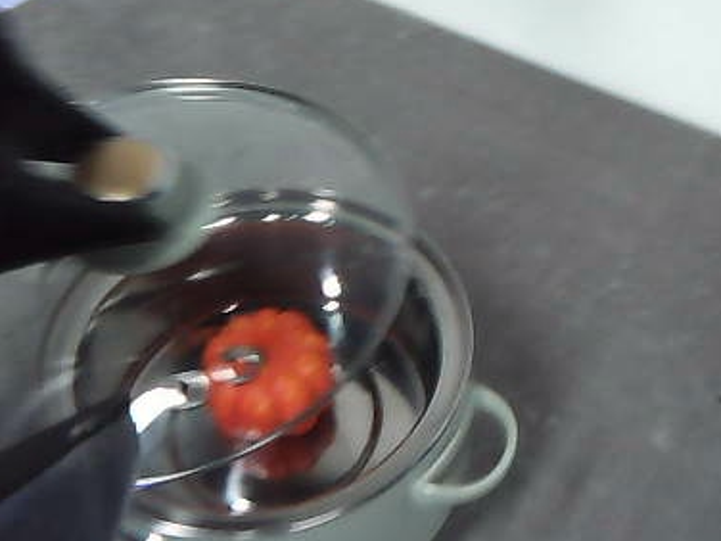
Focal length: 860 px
1. Is the gap between the camera and the orange-red pumpkin located at (271,375) smaller than 300 mm? Return a boolean.
False
2. So how far away from us is point (470,162) in this picture? In millimeters, please.
778
3. Estimate, in the real 3D scene, the distance from the orange-red pumpkin located at (271,375) to point (535,106). In millimeters, please.
448
4. closer to camera: point (150,304) or point (535,106)?
point (150,304)
5. What distance separates point (643,503) from the camera? In millimeters, please.
560
